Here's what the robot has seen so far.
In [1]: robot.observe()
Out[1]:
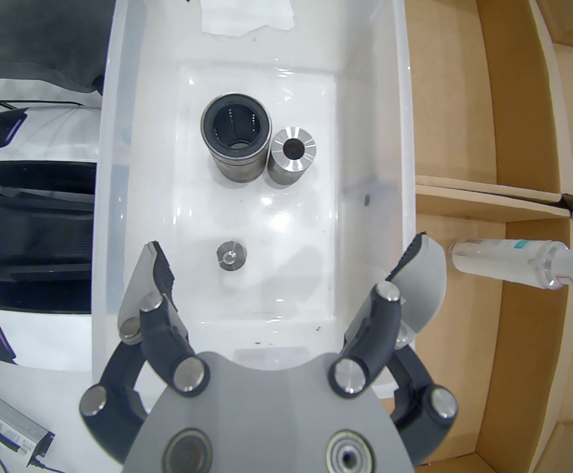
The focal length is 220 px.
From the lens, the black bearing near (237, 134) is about 191 millimeters away.
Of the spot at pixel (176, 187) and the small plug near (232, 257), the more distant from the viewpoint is the spot at pixel (176, 187).
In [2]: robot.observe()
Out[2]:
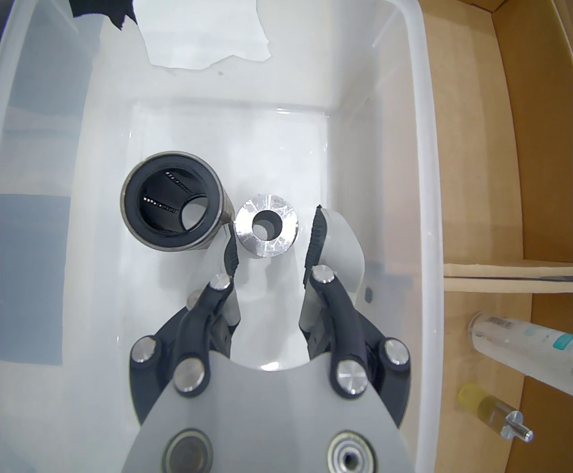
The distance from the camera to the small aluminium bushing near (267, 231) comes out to 140 millimeters.
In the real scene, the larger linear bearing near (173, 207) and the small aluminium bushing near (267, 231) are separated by 65 millimeters, point to point.
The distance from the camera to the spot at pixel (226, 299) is 85 millimeters.
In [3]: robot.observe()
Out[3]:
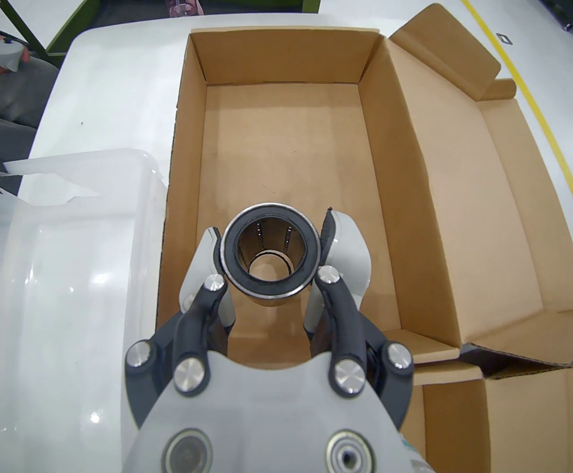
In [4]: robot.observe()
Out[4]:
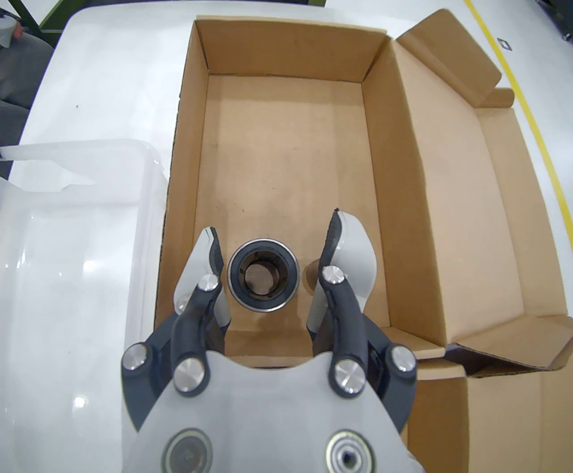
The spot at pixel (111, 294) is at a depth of 209 millimeters.
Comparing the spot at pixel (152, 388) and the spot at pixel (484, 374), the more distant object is the spot at pixel (484, 374).
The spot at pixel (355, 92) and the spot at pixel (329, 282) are 291 millimeters apart.
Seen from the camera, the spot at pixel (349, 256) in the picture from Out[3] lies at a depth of 100 millimeters.
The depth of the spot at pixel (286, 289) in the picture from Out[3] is 105 millimeters.
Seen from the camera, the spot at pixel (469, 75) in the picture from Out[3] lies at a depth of 260 millimeters.
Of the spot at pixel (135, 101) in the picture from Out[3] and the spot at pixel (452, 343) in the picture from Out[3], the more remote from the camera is the spot at pixel (135, 101) in the picture from Out[3].
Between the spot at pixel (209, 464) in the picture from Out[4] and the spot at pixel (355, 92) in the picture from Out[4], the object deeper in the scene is the spot at pixel (355, 92) in the picture from Out[4].
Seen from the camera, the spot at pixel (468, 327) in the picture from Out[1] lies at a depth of 244 millimeters.
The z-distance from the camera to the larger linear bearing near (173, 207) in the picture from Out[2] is 142 millimeters.
